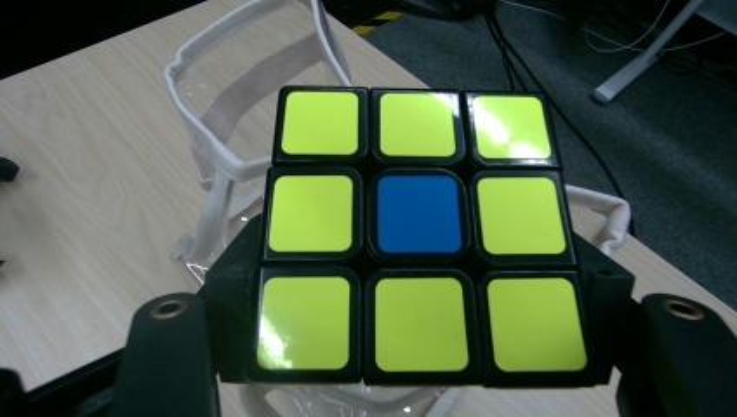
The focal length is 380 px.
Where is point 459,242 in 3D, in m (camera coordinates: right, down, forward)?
(0.016, 0.006, 0.067)

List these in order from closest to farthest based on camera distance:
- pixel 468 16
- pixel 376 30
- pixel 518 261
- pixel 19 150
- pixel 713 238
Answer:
pixel 518 261
pixel 19 150
pixel 713 238
pixel 376 30
pixel 468 16

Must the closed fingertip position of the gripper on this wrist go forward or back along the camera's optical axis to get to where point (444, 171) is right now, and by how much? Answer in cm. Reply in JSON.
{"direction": "back", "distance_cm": 4.2}

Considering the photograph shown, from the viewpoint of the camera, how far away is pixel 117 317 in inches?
11.74

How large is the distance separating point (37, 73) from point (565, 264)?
1.813 ft

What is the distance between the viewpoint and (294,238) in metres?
0.066

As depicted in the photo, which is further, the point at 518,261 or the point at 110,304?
the point at 110,304

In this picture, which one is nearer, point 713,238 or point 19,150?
point 19,150

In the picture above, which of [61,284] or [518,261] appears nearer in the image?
[518,261]

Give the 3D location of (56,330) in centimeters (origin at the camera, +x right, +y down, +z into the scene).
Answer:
(-23.9, 9.4, 28.8)

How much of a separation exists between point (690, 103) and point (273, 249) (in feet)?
6.670

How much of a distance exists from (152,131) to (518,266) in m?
0.420

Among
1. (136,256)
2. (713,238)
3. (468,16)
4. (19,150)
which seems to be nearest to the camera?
(136,256)

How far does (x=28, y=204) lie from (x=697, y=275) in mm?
1530

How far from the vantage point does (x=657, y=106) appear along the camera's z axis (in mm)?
1495

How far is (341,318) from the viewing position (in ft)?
0.202

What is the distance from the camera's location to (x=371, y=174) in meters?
0.073

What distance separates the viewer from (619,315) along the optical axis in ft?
0.218

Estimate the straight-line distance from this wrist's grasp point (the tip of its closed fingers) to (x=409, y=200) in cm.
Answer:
4.5

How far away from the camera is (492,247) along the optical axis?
67mm

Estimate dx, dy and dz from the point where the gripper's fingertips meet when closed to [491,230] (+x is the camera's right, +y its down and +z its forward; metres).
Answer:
(0.013, -0.005, -0.045)

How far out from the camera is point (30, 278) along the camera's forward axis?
306mm

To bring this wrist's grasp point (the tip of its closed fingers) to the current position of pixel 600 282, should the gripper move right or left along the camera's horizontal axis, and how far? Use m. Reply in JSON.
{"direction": "right", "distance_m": 0.032}

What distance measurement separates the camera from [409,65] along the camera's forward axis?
4.822ft

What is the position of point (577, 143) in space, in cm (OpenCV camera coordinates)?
(75.8, -23.8, 134.7)

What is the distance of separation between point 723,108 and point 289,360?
7.005 ft

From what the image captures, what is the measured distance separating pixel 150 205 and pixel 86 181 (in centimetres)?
6.9
